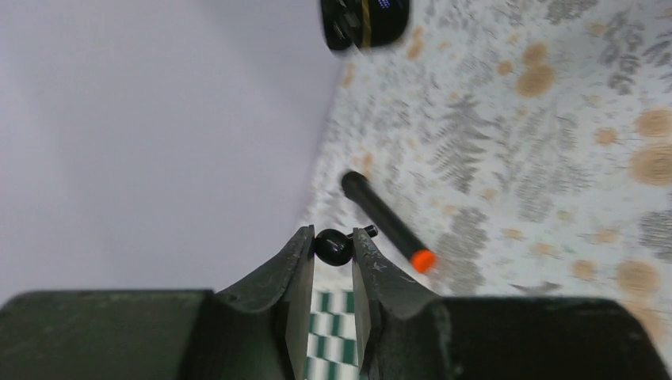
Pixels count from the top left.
Under 390 millimetres from the camera, the surface at 276,70? (Y/N) -> N
Which is more close to camera, the surface at 460,327 or the surface at 299,101? -> It's the surface at 460,327.
The surface at 624,158 vs the surface at 173,229, which is nearer the lens? -> Going with the surface at 624,158.
Taking depth into account, what's the distance between the surface at 460,327 and the surface at 135,66? Use mm. -> roughly 694 millimetres
How far does the surface at 149,39 lie from the point of view of this shot? Use mm. -> The surface at 149,39 sits about 593 millimetres away.
How far does the camera sit from the surface at 135,66? Use mm. -> That's 582 millimetres.
